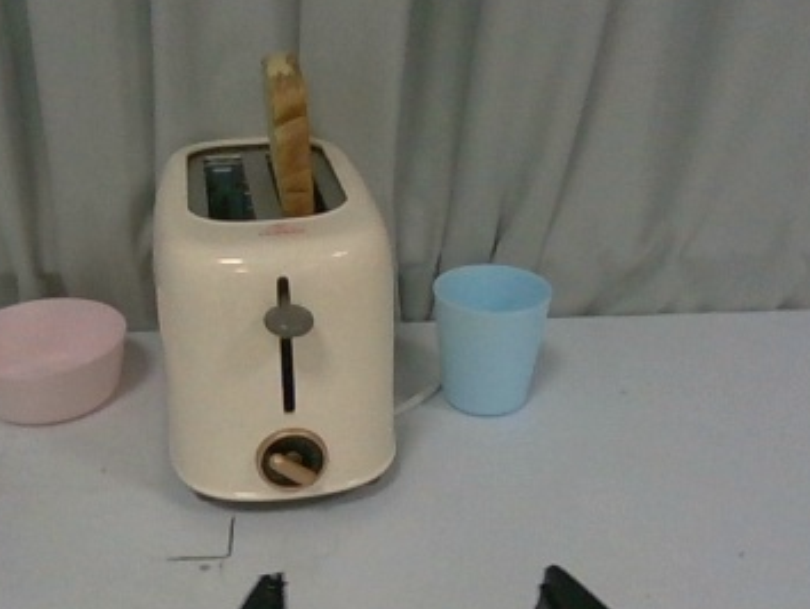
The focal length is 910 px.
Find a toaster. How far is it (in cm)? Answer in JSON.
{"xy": [278, 305], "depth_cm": 46.2}
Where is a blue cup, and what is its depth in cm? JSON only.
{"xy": [486, 351], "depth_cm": 58.3}
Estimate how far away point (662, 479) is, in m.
0.553
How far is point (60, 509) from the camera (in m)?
0.537
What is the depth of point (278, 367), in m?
0.478
